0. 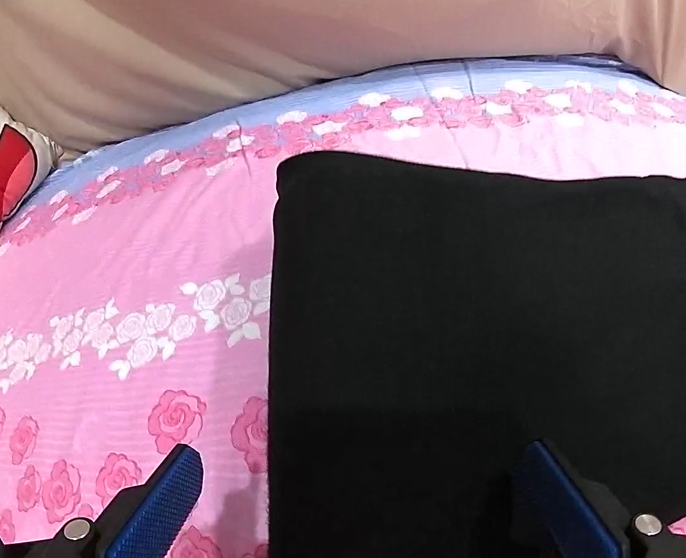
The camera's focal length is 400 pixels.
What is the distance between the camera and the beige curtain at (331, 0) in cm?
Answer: Approximately 37.5 cm.
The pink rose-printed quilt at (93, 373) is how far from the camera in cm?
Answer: It's roughly 22.2 cm from the lens.
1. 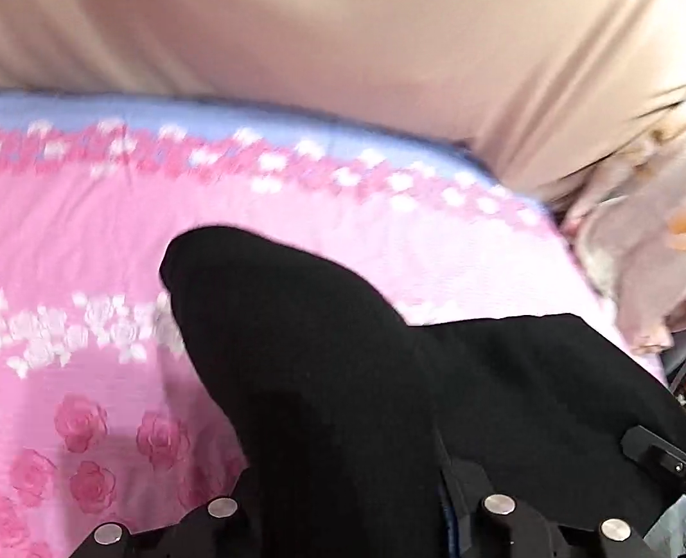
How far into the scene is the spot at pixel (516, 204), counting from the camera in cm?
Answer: Roughly 70.9 cm from the viewpoint.
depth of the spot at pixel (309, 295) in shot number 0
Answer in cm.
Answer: Somewhere near 16.7 cm.
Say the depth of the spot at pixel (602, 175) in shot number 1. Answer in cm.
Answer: The depth is 64.5 cm.
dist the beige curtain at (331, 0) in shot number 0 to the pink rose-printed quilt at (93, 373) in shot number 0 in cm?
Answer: Roughly 43.7 cm.
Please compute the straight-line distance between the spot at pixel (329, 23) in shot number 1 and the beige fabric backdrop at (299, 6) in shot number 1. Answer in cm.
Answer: approx 4.5 cm
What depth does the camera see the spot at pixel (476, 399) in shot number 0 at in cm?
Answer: Roughly 13.2 cm from the viewpoint.
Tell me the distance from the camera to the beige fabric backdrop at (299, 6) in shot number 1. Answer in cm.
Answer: 38.1 cm or so.
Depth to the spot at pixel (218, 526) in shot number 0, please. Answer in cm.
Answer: Depth: 14.3 cm.
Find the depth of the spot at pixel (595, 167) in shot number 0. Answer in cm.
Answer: I'd say 29.2 cm.
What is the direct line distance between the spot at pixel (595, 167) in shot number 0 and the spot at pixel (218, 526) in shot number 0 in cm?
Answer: Close to 38.0 cm.
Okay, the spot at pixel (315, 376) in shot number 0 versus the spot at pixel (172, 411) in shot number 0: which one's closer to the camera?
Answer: The spot at pixel (315, 376) in shot number 0 is closer to the camera.
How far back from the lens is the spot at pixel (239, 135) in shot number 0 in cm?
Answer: About 45.2 cm from the camera.
